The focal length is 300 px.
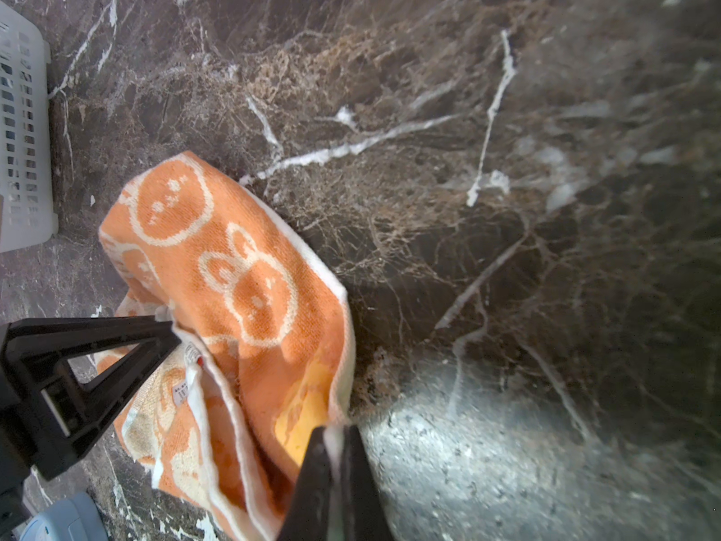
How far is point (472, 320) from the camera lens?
121 millimetres

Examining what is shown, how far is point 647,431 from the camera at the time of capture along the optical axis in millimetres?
101

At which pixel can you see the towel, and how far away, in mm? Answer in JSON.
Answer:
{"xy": [248, 281], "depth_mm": 156}

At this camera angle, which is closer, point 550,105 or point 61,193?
point 550,105

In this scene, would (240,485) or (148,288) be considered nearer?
(240,485)

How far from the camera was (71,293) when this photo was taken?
29.1 centimetres

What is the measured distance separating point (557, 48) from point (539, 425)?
4.67 inches

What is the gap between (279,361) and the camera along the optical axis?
0.147 metres

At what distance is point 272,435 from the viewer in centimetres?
13.4

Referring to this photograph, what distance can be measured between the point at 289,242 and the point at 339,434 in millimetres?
91

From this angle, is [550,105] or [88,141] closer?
[550,105]

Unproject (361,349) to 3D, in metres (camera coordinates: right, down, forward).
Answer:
(0.000, 0.035, 0.143)

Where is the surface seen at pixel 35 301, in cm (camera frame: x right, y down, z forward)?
(-40.9, 3.6, 34.3)

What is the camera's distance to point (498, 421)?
0.119m

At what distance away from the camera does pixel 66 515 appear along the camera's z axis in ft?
0.920

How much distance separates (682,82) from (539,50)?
38mm

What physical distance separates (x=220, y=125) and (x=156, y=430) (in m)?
0.196

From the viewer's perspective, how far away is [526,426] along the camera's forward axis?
116 millimetres
